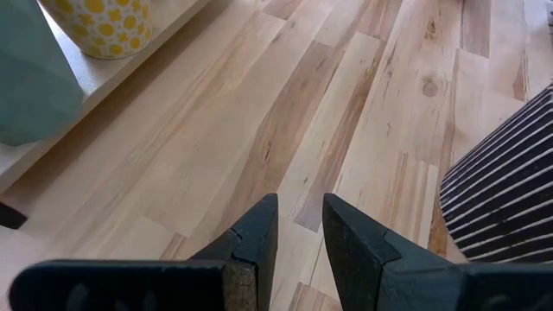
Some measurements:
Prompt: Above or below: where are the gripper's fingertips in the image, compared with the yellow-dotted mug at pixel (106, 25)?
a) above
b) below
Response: b

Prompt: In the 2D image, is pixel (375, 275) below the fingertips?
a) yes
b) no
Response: a

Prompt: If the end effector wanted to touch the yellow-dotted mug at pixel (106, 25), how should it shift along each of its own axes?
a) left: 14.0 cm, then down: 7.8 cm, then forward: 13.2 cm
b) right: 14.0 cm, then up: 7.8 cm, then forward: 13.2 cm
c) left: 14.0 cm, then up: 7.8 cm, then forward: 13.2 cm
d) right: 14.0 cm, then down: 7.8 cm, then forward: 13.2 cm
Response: c

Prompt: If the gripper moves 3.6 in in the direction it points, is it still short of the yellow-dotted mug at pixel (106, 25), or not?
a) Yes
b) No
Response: a

